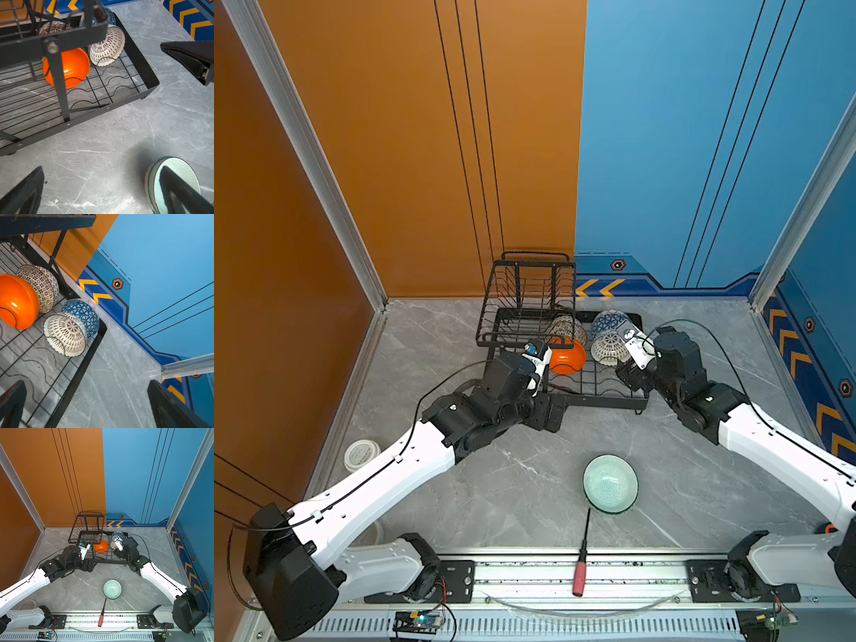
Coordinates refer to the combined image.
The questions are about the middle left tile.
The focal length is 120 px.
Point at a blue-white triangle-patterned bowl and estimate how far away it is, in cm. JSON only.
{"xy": [81, 312], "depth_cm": 30.1}
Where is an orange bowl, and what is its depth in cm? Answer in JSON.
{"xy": [12, 299], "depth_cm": 27.6}
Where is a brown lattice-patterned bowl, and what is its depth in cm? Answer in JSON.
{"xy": [40, 288], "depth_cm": 26.6}
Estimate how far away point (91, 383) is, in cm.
34.1
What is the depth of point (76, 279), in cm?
52.6
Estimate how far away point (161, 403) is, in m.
0.081
